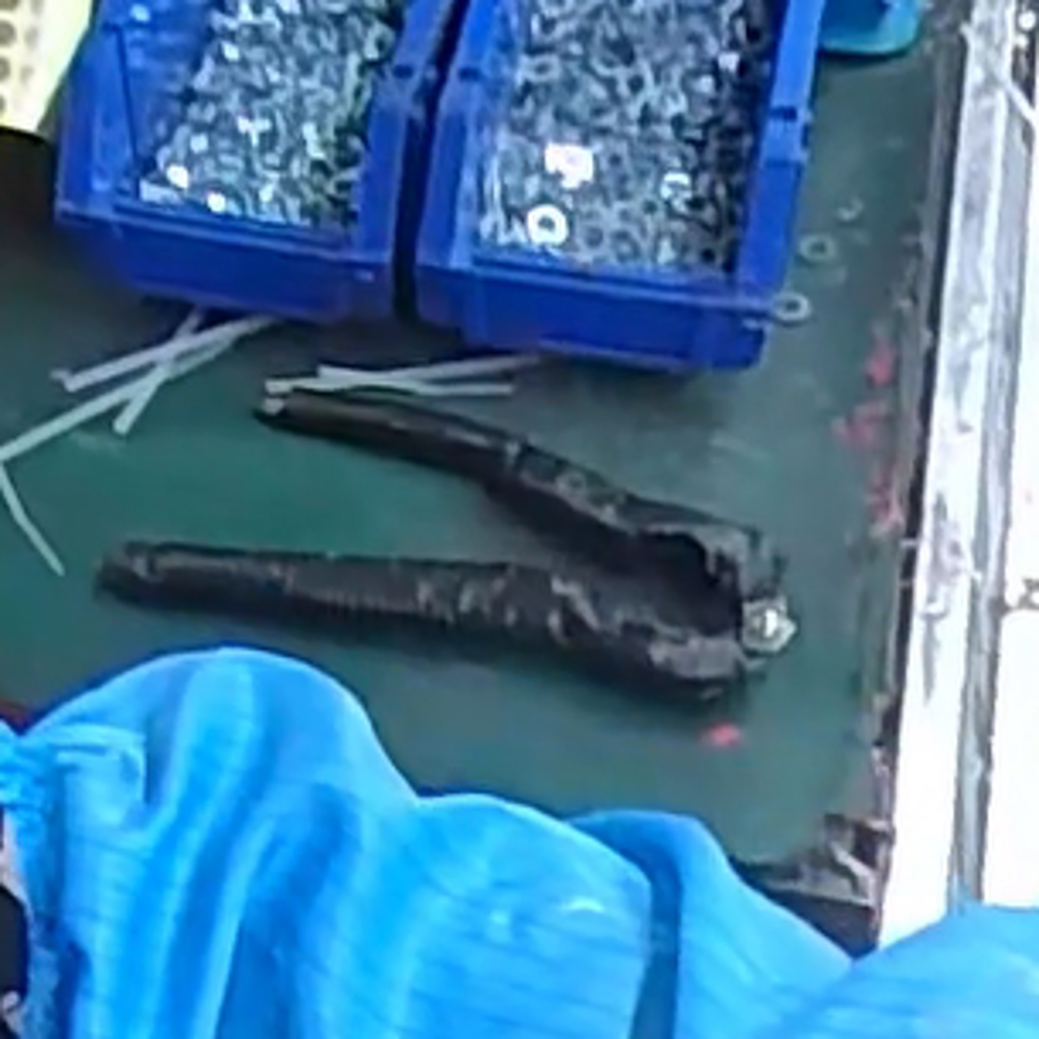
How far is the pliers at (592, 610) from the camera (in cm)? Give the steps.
Edges: (122, 545), (772, 658)
Real size across the line of sight ≈ 17.8 cm
Size in the image = √((772 - 122)² + (658 - 545)²) = 660 px
Focal length ≈ 1940 px
Distance = focal length · real size / size in the image = 1940 · 17.8 / 660 = 52.3 cm
